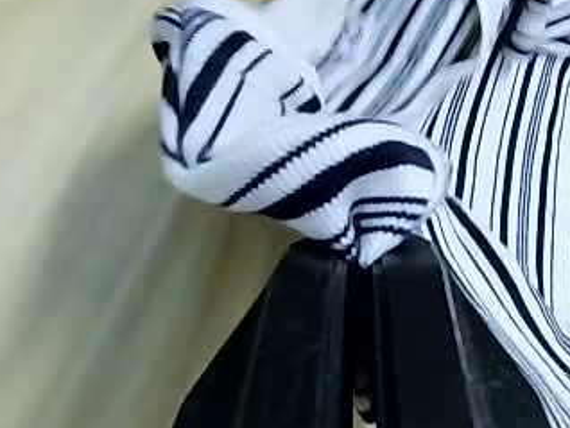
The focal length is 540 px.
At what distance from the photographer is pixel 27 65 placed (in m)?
0.18

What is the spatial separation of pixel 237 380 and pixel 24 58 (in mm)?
153

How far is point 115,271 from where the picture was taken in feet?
0.50

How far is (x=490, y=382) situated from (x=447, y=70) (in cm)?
13.1

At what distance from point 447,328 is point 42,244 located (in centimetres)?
12.1

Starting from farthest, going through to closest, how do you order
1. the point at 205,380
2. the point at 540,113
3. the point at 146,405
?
the point at 540,113, the point at 146,405, the point at 205,380

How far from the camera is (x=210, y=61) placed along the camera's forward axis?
8.8cm

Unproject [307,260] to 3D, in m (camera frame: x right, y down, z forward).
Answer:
(0.003, 0.007, 0.078)

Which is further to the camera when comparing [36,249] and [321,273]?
[36,249]

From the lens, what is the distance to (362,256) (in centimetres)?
7.8

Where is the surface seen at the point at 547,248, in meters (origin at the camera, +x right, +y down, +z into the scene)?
(0.087, 0.011, 0.170)

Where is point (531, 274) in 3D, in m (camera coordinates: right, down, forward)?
(0.078, 0.020, 0.164)

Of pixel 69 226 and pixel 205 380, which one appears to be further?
pixel 69 226

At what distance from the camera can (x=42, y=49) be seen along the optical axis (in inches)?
7.21

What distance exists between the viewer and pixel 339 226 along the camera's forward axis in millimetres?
78

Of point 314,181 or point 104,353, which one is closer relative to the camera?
point 314,181

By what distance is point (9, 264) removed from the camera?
15.0 centimetres

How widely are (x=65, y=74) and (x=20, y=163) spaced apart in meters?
0.03

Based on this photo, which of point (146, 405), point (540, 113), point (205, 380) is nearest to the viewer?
point (205, 380)

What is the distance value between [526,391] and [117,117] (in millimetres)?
148

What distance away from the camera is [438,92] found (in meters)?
0.17

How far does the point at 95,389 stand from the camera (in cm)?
13.8

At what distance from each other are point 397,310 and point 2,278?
0.12 meters
